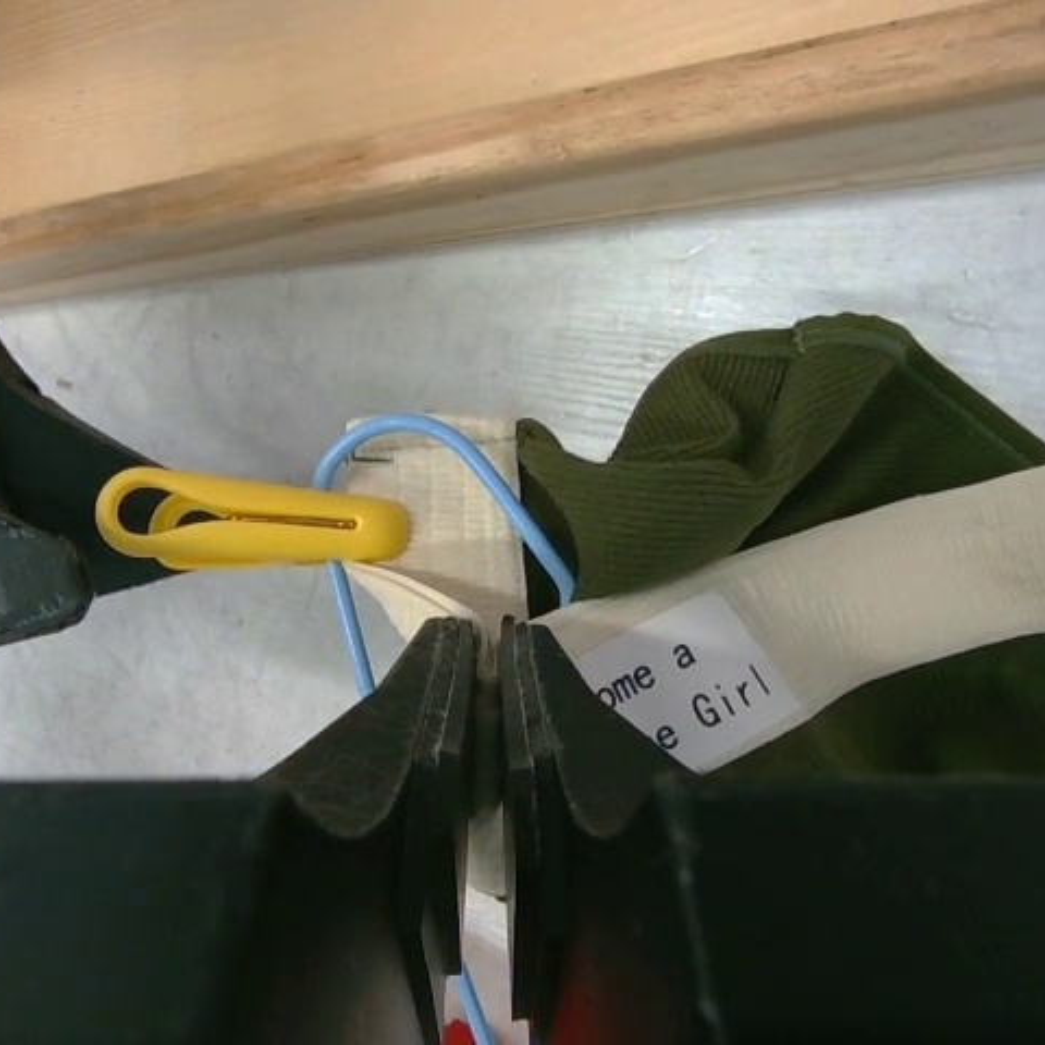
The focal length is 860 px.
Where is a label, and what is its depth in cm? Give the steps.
Pixel: (691, 675)
Opposite edges: (648, 618), (732, 758)
Size in the image = √((732 - 648)² + (758 - 618)²) = 163 px
Physical size ≈ 2.9 cm
Depth = focal length · physical size / size in the image = 860 · 2.9 / 163 = 15.3 cm
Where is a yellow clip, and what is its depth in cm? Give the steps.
Pixel: (260, 523)
Opposite edges: (247, 564), (256, 484)
Size in the image = √((256 - 247)² + (564 - 484)²) = 81 px
Physical size ≈ 1.6 cm
Depth = focal length · physical size / size in the image = 860 · 1.6 / 81 = 17.0 cm
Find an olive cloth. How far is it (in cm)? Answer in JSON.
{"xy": [771, 434], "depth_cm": 17.6}
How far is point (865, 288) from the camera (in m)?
0.21
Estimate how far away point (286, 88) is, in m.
0.30
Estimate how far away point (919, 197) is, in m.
0.21
